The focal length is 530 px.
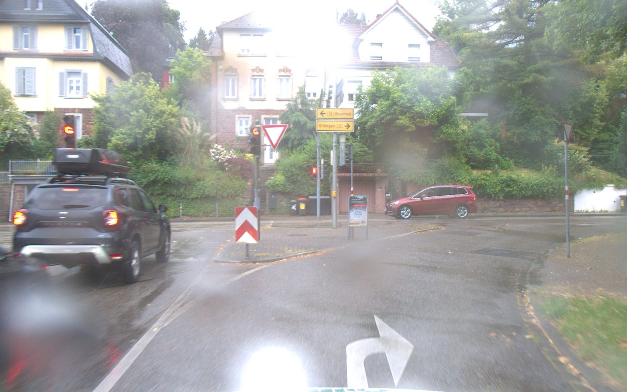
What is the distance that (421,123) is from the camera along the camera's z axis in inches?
1361

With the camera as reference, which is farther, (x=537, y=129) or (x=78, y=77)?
(x=78, y=77)

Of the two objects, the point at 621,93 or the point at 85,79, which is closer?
the point at 85,79

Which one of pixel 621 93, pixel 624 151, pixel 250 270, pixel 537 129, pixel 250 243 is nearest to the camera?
pixel 250 270

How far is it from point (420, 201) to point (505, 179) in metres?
10.5

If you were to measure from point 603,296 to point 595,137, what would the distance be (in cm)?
4131

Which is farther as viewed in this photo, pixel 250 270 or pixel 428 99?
pixel 428 99

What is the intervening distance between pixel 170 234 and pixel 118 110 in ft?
81.4

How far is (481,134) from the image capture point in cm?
3758

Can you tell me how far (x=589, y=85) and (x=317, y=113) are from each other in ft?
117

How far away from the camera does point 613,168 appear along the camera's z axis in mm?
39510

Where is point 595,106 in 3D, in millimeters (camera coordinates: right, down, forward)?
(23401, -6948, 44632)

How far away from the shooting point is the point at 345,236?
627 inches

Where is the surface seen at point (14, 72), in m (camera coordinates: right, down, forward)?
(-22.80, -8.63, 39.56)

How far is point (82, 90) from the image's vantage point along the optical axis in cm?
4034

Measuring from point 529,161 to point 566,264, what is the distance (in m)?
30.5

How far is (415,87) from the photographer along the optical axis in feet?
114

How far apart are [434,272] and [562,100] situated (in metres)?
40.5

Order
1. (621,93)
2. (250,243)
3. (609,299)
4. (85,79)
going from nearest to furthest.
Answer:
(609,299) → (250,243) → (85,79) → (621,93)

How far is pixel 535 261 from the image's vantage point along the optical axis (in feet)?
36.7

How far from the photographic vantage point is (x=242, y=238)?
11559 millimetres

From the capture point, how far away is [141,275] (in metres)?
8.72

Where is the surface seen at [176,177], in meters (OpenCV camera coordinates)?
(-8.83, -0.92, 32.66)
